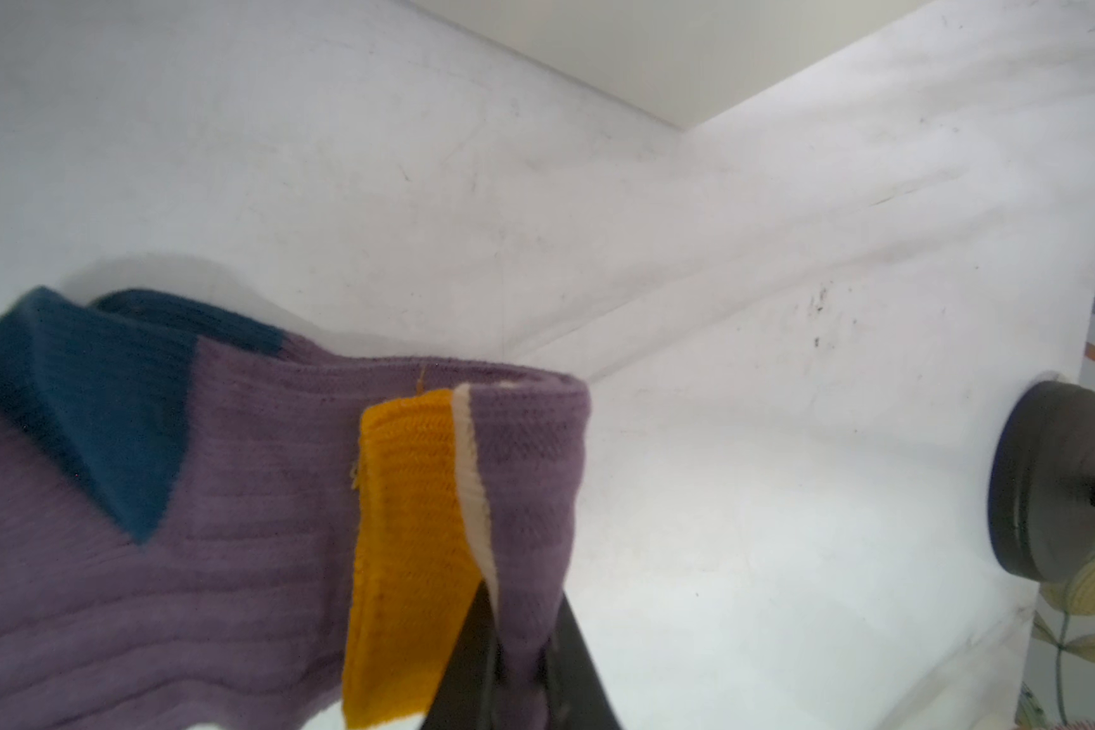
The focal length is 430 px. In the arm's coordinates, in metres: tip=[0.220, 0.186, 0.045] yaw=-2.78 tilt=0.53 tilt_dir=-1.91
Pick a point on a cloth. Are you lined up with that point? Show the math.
Cloth: pixel (140, 431)
Going straight down, the gripper lands at: (471, 533)
Error right in the picture ~ -0.074 m
Error up in the picture ~ 0.037 m
Picture right, in the arm's axes = (cos(yaw), sin(yaw)) = (cos(-2.78), sin(-2.78)) = (-0.935, -0.354)
Picture up, in the arm's axes = (-sin(yaw), cos(yaw)) = (0.354, -0.935)
Move = error right * picture right + error up * picture up = -0.074 * (-0.935, -0.354) + 0.037 * (0.354, -0.935) = (0.082, -0.008) m
Target = tip + move = (0.220, 0.186) + (0.082, -0.008) = (0.302, 0.178) m
Length of the move = sqrt(0.082**2 + (-0.008)**2) = 0.082 m
Lined up (within 0.02 m)? 0.082 >= 0.02, so no
